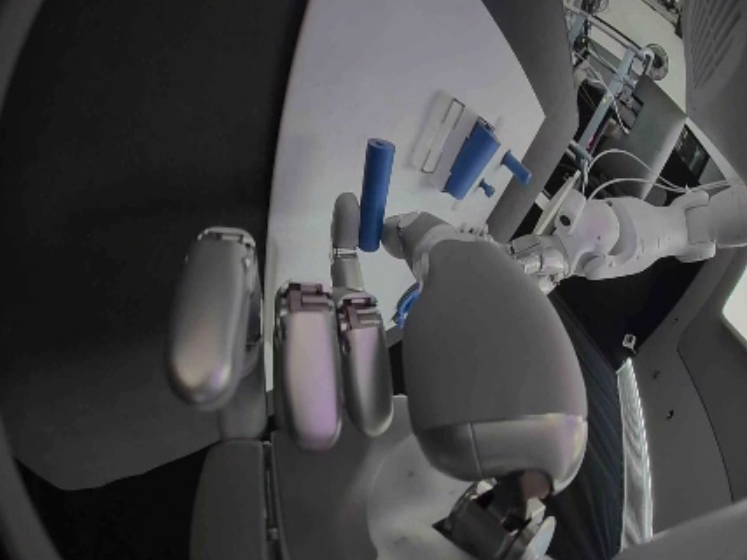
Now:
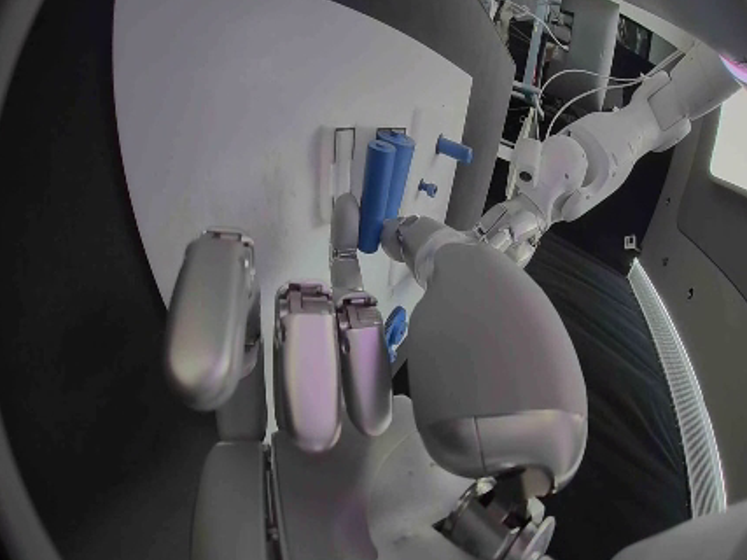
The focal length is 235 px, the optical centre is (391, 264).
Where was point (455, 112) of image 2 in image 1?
[524, 138]
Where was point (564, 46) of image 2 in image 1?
[625, 128]
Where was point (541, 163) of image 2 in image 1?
[581, 216]
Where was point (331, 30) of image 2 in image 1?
[471, 18]
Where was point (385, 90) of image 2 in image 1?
[487, 88]
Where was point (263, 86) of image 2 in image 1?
[417, 29]
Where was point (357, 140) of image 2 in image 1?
[462, 117]
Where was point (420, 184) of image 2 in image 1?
[481, 182]
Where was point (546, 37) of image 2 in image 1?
[612, 113]
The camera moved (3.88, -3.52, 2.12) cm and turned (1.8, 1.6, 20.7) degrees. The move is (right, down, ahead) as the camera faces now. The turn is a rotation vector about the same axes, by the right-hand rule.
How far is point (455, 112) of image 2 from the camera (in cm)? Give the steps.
Match in image 1: (524, 138)
Lens distortion: too large to triangulate
Depth by eye ≈ 29.7 cm
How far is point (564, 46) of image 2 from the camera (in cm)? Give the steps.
Match in image 1: (625, 128)
Lens distortion: too large to triangulate
Depth by eye ≈ 91.8 cm
